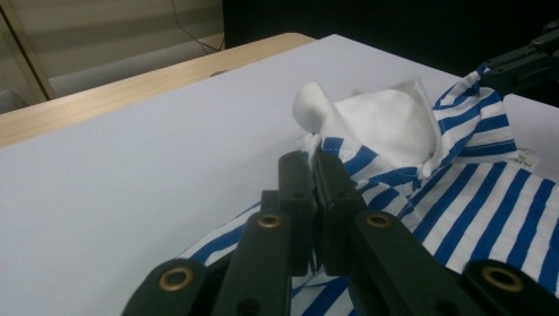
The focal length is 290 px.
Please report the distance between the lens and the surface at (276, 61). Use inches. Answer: 16.5
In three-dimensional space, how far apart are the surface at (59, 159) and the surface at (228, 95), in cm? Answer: 17.5
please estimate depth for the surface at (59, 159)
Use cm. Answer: 23.6
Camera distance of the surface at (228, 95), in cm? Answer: 33.6
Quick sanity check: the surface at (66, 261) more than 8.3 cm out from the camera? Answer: Yep.
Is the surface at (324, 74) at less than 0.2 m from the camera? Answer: Nope.
